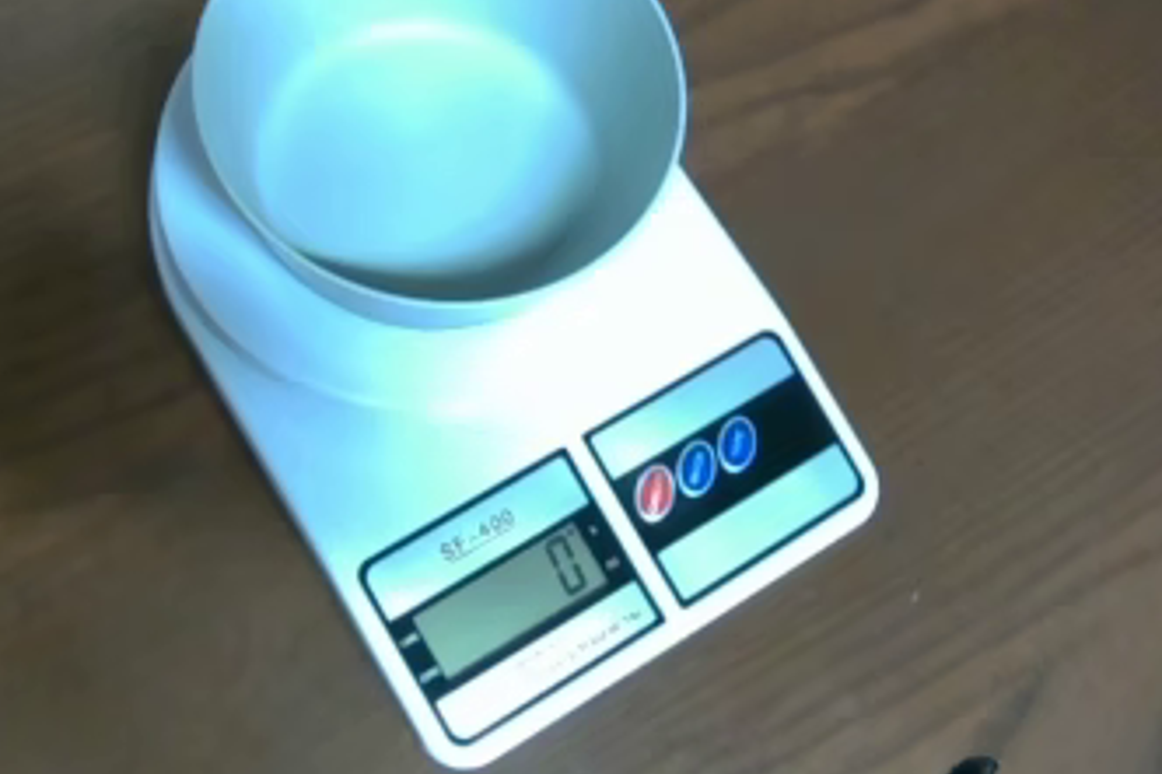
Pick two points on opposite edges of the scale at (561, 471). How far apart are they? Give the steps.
Actual size ≈ 15.1 cm
Edges: (262, 460), (703, 203)
Apparent size = √((703 - 262)² + (460 - 203)²) = 510 px
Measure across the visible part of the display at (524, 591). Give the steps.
Actual size ≈ 5.1 cm
Edges: (431, 648), (589, 552)
Apparent size = √((589 - 431)² + (648 - 552)²) = 185 px
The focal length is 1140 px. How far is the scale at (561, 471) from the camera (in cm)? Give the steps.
Depth = focal length · actual size / apparent size = 1140 · 15.1 / 510 = 33.8 cm
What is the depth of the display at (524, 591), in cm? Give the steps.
Depth = focal length · actual size / apparent size = 1140 · 5.1 / 185 = 31.4 cm
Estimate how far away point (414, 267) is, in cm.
30.7
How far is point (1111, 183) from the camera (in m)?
0.384
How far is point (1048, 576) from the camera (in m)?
0.343
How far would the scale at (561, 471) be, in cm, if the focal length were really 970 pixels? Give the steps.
Depth = focal length · actual size / apparent size = 970 · 15.1 / 510 = 28.7 cm
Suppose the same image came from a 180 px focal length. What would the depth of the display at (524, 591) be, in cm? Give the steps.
Depth = focal length · actual size / apparent size = 180 · 5.1 / 185 = 5.0 cm
